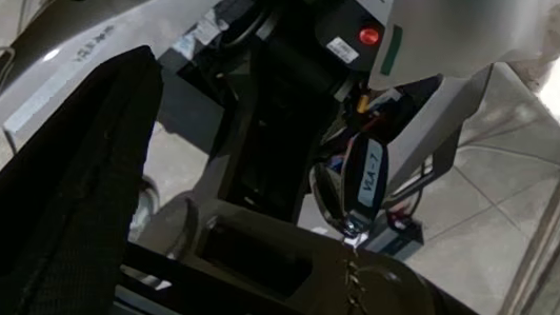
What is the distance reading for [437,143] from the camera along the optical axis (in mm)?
1008

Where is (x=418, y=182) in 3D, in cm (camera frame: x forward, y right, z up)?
(108.0, 22.3, -4.1)

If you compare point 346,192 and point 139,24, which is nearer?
point 346,192

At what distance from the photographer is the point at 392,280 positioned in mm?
451

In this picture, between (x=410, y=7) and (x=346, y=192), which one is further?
(x=346, y=192)

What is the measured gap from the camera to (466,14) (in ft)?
0.376

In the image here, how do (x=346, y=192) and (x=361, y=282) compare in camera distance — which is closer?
(x=346, y=192)

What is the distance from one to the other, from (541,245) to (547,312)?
0.264 meters

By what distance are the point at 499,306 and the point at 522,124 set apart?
576mm

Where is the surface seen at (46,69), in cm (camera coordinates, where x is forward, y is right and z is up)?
(90.1, -29.6, 11.4)

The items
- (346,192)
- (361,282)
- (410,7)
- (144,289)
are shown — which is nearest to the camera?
(410,7)

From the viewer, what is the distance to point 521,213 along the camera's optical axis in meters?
1.438

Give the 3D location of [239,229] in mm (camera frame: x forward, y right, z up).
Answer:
(637, -35, -65)

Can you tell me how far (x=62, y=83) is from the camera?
0.909 metres

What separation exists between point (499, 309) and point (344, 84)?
96.4 cm

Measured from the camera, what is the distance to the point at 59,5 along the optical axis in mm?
890

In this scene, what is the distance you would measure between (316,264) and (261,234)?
0.302ft

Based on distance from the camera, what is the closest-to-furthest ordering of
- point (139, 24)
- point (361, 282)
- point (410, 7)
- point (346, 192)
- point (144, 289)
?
point (410, 7) → point (144, 289) → point (346, 192) → point (361, 282) → point (139, 24)

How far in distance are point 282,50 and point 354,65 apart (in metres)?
0.097

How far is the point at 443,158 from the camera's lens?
1045 mm

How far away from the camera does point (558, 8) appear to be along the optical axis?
0.132m

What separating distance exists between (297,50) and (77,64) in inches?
11.08

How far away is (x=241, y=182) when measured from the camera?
816 millimetres
